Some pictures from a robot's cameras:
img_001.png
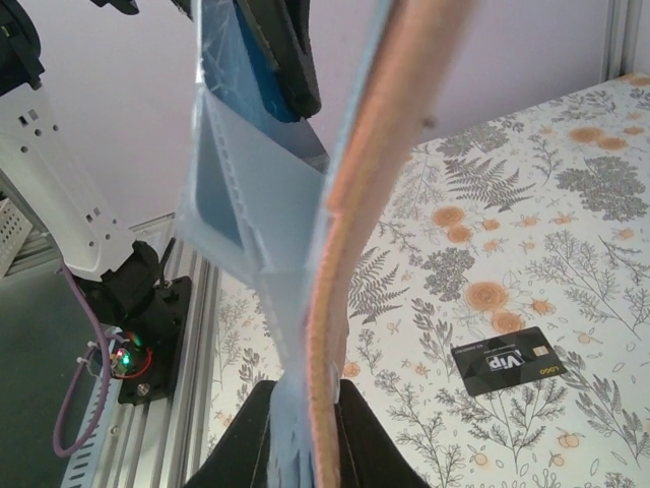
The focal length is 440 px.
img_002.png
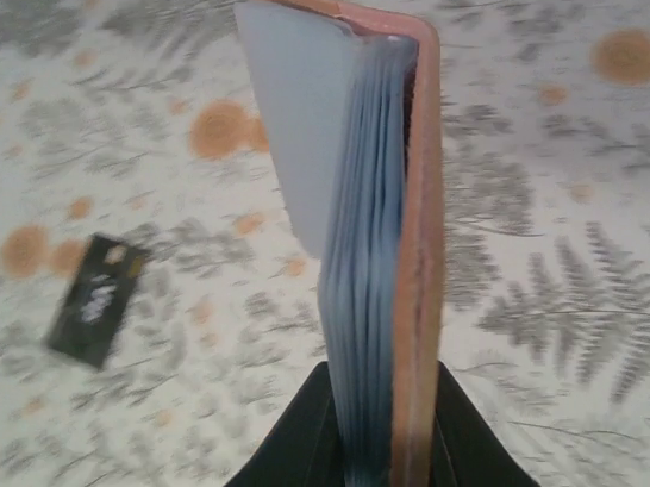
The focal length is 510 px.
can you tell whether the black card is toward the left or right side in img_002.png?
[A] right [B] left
[B]

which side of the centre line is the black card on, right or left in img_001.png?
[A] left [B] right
[B]

